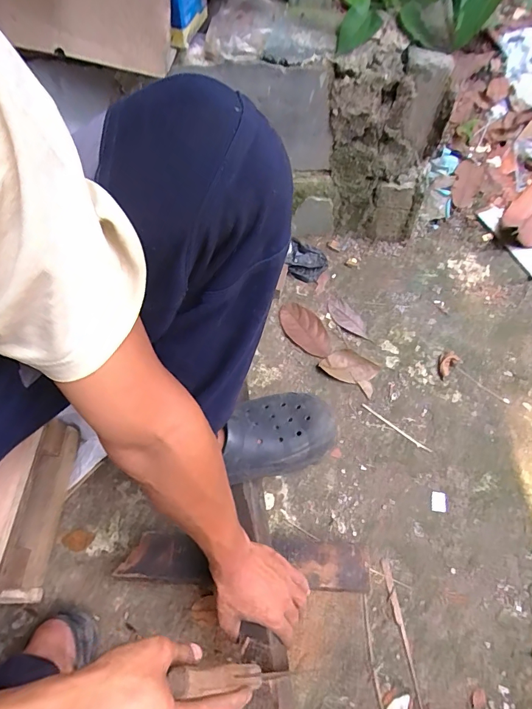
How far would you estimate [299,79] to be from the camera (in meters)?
0.685

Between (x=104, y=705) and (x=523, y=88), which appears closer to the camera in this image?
(x=104, y=705)

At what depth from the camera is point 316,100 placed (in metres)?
0.709

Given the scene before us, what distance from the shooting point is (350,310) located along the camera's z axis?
896 mm

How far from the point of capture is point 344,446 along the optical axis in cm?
76.0

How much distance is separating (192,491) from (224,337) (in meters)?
0.132

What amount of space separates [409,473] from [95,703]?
593mm

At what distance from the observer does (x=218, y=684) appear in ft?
1.127

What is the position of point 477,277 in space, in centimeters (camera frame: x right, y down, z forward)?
(47.7, -17.4, 94.2)

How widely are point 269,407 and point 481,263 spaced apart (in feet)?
2.190

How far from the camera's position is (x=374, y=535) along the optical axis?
0.698 m

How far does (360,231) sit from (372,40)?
36.4 cm

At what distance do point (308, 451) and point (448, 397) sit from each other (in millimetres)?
389

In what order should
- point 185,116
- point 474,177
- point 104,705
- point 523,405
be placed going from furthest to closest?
point 474,177 → point 523,405 → point 104,705 → point 185,116

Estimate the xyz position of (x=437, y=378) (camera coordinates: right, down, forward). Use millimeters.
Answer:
(338, 47, 823)

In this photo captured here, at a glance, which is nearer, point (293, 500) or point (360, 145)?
point (293, 500)

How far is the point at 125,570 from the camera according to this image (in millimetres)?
590

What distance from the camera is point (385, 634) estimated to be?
0.630m

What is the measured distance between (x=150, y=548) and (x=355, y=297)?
62.5 centimetres

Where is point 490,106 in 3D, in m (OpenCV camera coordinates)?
(0.639, -0.705, 1.186)

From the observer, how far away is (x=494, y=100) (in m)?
1.180

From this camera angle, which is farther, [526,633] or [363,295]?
[363,295]

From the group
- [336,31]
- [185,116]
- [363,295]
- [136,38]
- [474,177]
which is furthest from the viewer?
[474,177]
